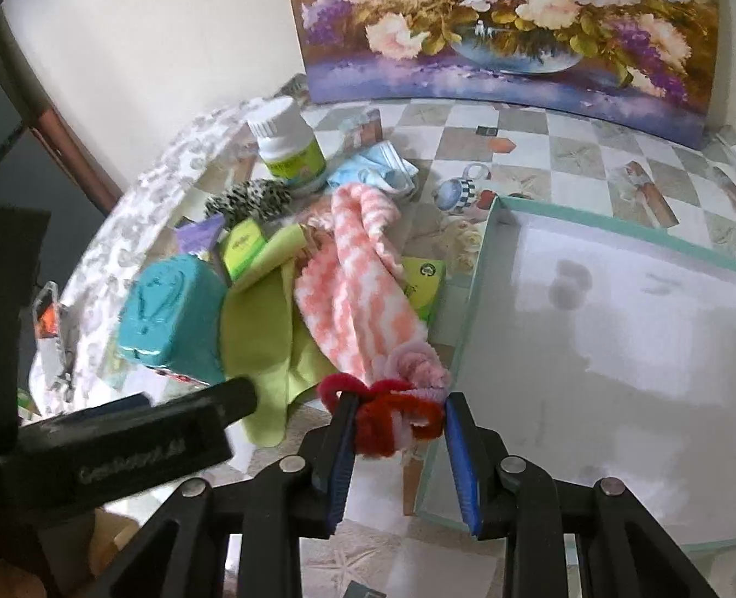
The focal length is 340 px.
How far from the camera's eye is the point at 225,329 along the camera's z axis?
0.753 feet

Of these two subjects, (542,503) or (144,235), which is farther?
(144,235)

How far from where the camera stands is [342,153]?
0.385 m

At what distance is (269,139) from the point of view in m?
0.292

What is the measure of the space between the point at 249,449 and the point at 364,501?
0.323 ft

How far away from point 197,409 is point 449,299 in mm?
198

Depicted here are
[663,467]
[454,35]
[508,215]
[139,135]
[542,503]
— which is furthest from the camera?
[139,135]

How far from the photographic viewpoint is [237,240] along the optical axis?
0.311 m

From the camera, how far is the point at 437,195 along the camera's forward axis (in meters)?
0.307

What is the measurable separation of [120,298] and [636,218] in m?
0.616

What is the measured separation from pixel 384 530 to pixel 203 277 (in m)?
0.205

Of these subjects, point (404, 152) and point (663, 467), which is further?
point (404, 152)

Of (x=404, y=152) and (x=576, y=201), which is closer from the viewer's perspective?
(x=576, y=201)

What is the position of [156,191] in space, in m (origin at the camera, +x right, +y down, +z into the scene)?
(-0.383, -0.194, 0.497)

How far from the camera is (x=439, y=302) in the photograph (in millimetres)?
249

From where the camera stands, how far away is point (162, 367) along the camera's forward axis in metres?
0.191

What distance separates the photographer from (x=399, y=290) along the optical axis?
0.193 m

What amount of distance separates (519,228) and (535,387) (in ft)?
0.443

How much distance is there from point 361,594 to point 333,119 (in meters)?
0.535

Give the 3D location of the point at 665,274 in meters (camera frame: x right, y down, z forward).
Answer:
(0.249, -0.024, 0.200)

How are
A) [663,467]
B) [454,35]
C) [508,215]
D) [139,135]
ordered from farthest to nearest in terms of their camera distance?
1. [139,135]
2. [454,35]
3. [508,215]
4. [663,467]

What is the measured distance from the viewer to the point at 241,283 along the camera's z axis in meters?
0.240

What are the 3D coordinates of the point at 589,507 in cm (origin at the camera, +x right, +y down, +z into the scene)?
(5.2, 5.0, 5.6)
